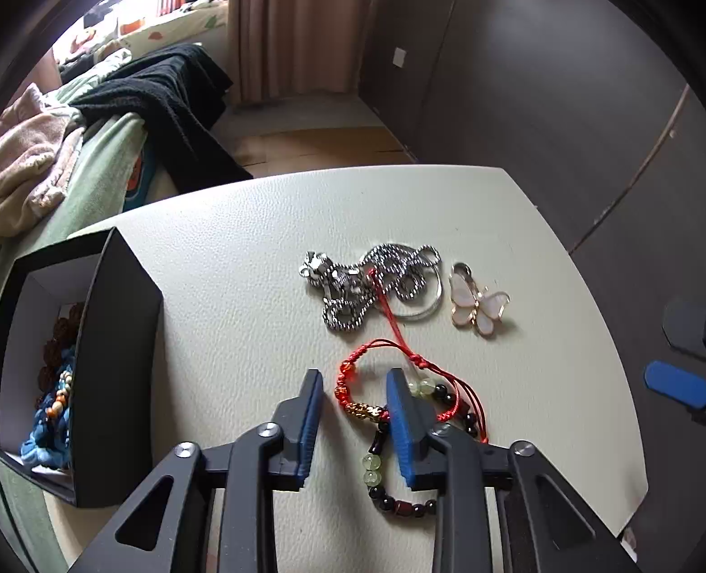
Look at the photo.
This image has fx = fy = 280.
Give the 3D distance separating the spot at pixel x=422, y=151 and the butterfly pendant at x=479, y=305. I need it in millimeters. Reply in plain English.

Measured in 3D, the distance from the spot at pixel x=422, y=151 to the butterfly pendant at x=479, y=305 is 950 millimeters.

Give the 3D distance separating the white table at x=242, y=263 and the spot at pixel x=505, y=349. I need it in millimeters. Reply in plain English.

Measured in 3D, the distance from the white table at x=242, y=263 to the spot at pixel x=505, y=349 is 160 millimeters.

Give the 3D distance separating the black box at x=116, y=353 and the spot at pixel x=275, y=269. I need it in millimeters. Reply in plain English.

Measured in 3D, the distance from the black box at x=116, y=353 to the spot at pixel x=275, y=269 is 95 millimeters.

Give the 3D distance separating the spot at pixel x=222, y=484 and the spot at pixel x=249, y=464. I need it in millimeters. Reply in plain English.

Measured in 3D, the distance from the spot at pixel x=222, y=484 to the spot at pixel x=249, y=464 is 16 millimeters.

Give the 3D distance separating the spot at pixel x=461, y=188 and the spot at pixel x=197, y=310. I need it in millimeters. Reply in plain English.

Measured in 3D, the distance from the spot at pixel x=461, y=188 to the spot at pixel x=197, y=310 is 214 millimeters.

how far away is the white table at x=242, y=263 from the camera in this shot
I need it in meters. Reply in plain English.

In this image, the depth of the white table at x=242, y=263 is roughly 0.15 meters.

